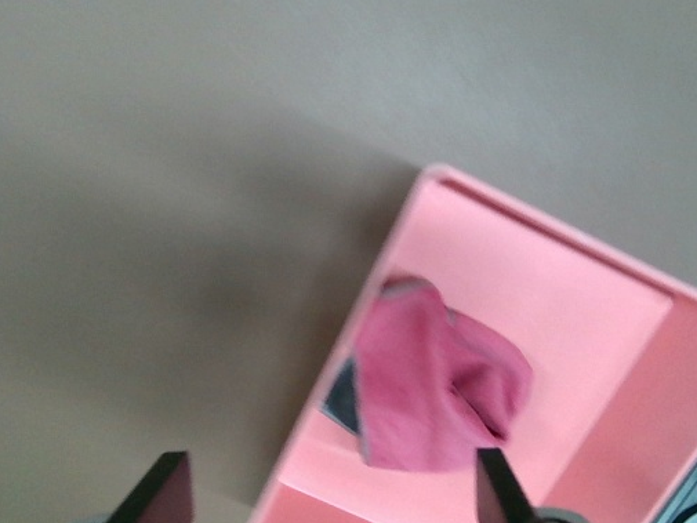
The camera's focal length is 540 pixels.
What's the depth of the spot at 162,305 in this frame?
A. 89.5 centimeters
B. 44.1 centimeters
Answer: B.
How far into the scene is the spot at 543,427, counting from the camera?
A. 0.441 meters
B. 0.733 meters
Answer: A.
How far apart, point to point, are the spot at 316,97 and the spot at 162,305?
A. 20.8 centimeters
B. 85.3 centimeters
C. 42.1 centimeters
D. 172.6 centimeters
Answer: A.
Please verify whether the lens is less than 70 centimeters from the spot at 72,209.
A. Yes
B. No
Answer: A.
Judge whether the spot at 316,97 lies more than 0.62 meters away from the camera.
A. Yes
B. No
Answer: B.
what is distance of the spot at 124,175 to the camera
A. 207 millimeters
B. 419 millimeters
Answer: B.
